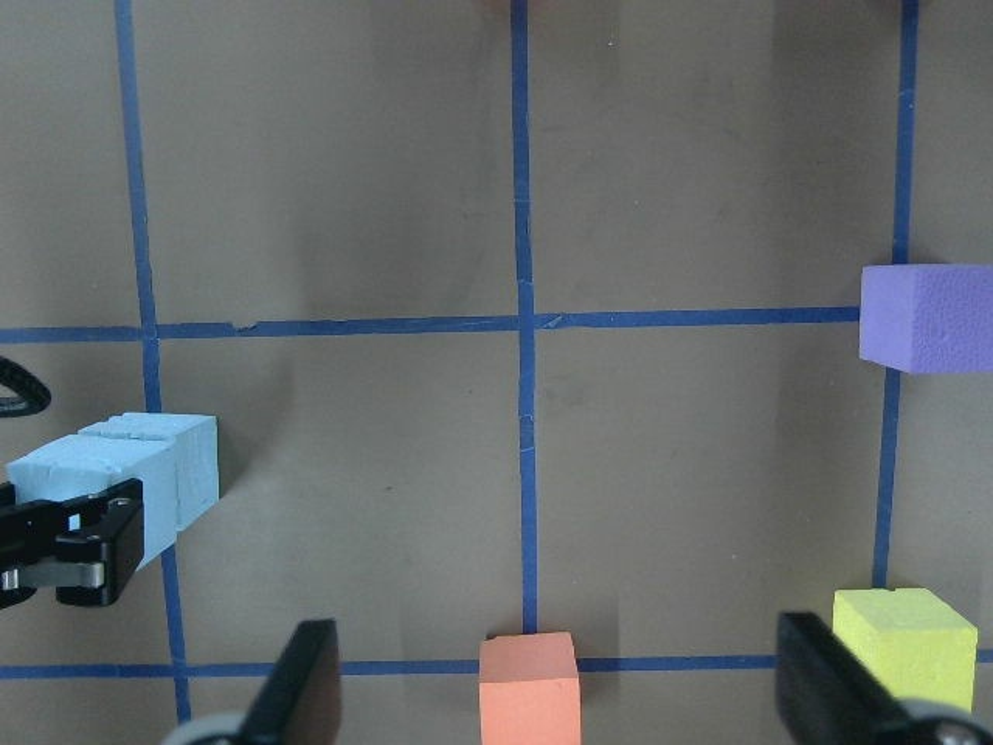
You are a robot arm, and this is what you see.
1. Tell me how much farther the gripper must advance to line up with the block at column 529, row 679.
10.5 in
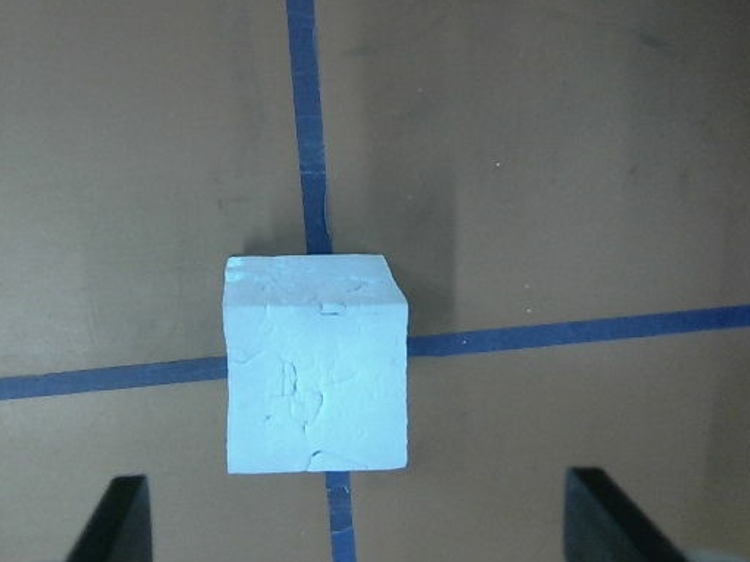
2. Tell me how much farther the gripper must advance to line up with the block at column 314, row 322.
2.3 in
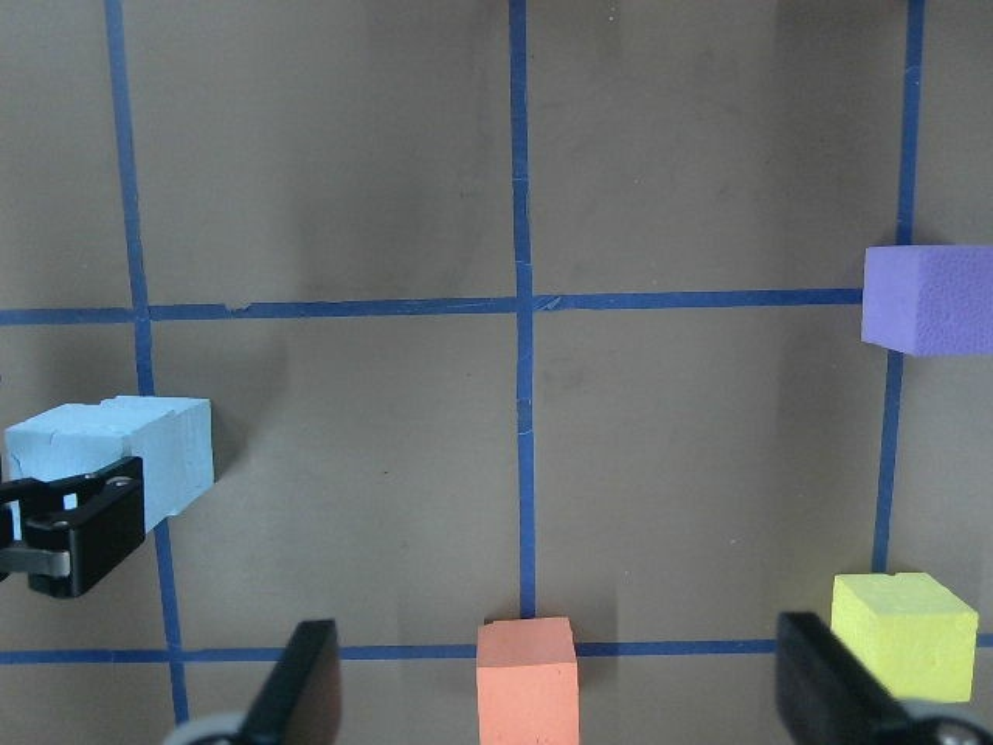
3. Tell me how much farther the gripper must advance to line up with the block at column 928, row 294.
9.5 in
